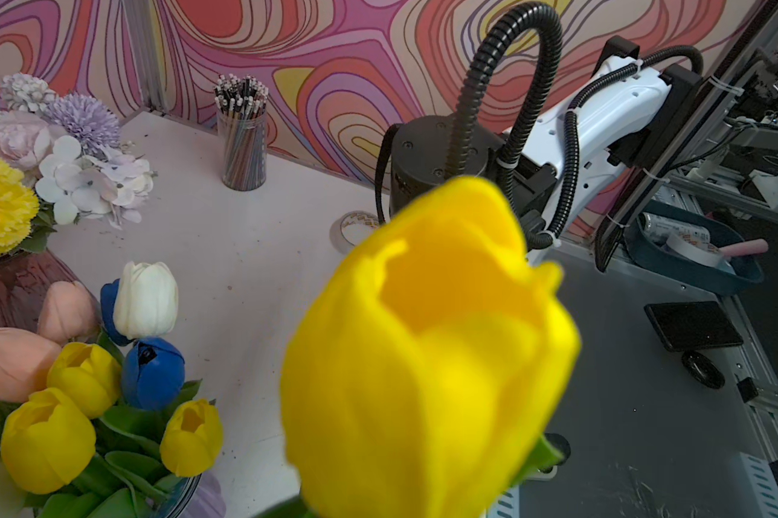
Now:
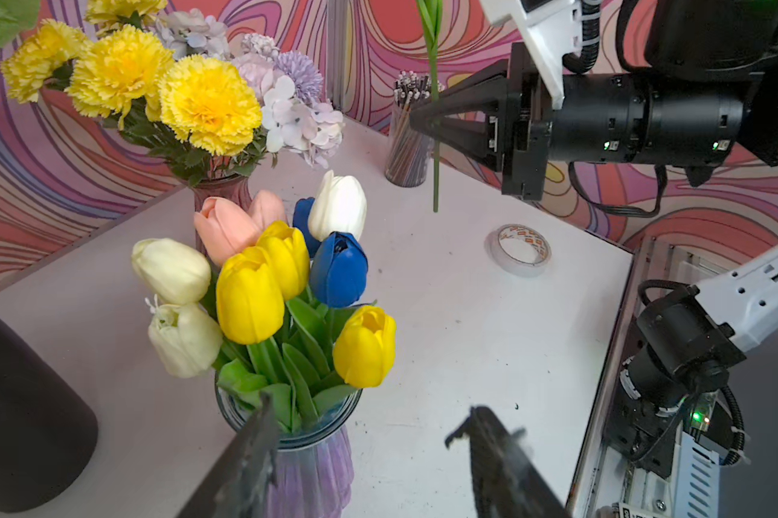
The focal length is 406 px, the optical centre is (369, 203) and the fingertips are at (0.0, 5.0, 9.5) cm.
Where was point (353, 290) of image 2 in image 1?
[171, 388]
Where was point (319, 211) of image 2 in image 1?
[123, 308]
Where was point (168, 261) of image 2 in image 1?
out of view
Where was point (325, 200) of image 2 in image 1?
[128, 297]
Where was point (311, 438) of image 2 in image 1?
out of view
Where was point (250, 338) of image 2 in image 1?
[56, 485]
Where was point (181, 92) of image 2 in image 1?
out of view
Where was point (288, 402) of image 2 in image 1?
[127, 501]
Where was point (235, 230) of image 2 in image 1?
[20, 362]
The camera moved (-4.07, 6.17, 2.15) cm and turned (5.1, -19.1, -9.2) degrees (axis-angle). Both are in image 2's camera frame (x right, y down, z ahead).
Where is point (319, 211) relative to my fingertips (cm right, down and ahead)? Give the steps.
Same point in image 1: (123, 308)
Lens distortion: small
Corrected for the turn = (123, 308) rotated by (-5.1, 19.1, 9.2) degrees = (264, 304)
Shift in y = 304 − 211 = 93 px
Pixels from centre = 304 − 203 = 101 px
Depth = (focal length × move down − pixels from centre × move ahead) ÷ shift = (406 × 6.17 − 101 × 2.15) ÷ 93 = (2505.02 − 217.15) ÷ 93 = 2287.87 ÷ 93 = 24.6 cm
Right of the camera = (x − centre x) × depth ÷ focal length = (319 − 369) × 24.6 ÷ 406 = -3.0 cm
Down from the camera = (y − centre y) × depth ÷ focal length = (211 − 203) × 24.6 ÷ 406 = 0.5 cm
Offset = (right, down, depth) − fingertips = (-3.0, 0.5, 24.6) − (0.0, 5.0, 9.5) = (-3.0, -4.5, 15.1) cm
Between the fingers? no
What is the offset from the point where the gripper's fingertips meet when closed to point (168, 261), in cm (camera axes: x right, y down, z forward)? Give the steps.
Same point in image 1: out of view, so can't triangulate
Depth ≈ 22.1 cm
Right of the camera ≈ -10.9 cm
Down from the camera ≈ 3.0 cm
Offset = (right, down, depth) − fingertips = (-10.9, 3.0, 22.1) − (0.0, 5.0, 9.5) = (-10.9, -2.0, 12.6) cm
Between the fingers? no
